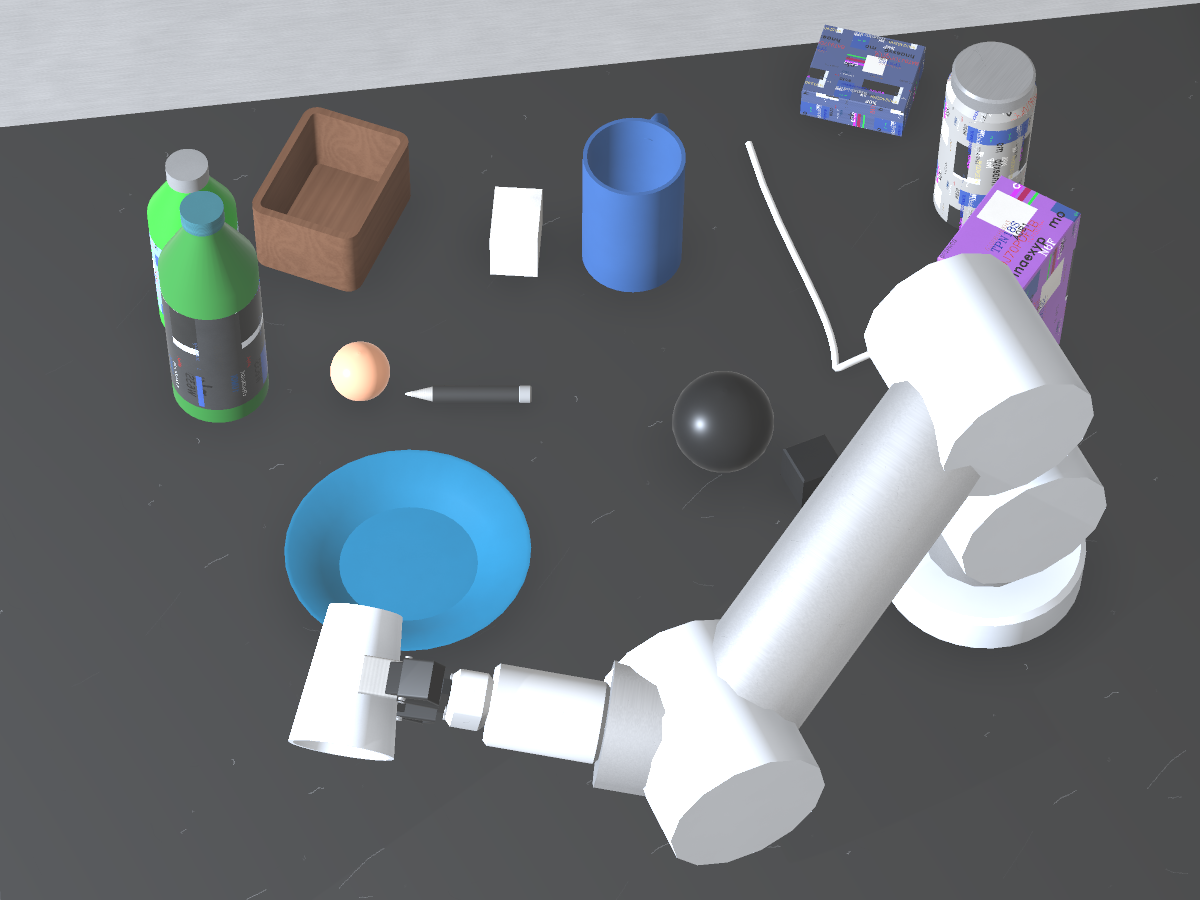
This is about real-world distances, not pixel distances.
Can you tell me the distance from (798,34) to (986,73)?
119.5 cm

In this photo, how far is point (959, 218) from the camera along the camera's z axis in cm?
294.8

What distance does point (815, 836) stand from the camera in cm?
264.8

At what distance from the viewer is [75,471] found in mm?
2823

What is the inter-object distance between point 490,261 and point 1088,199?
45.4 cm

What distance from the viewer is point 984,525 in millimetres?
2621

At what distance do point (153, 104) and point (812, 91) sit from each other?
1.146 metres

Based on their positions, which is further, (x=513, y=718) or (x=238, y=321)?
(x=238, y=321)

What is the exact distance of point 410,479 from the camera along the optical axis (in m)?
2.806

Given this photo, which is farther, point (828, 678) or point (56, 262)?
point (56, 262)

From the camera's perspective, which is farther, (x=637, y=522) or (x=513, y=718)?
(x=637, y=522)

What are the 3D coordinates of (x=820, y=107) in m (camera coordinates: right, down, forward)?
(0.167, -0.260, 3.018)

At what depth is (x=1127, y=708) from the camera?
271.1cm

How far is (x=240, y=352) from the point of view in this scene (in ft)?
9.170

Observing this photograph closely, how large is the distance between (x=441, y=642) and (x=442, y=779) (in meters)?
0.099

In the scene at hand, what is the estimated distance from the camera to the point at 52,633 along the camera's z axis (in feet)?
8.988

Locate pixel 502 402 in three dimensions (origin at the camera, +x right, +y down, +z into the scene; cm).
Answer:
(-7.0, -3.4, 285.8)
